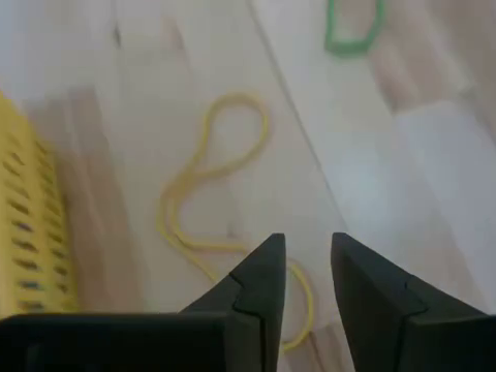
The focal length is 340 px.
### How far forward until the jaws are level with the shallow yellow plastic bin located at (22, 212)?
Around 8 mm

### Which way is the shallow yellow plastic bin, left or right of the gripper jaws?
Left

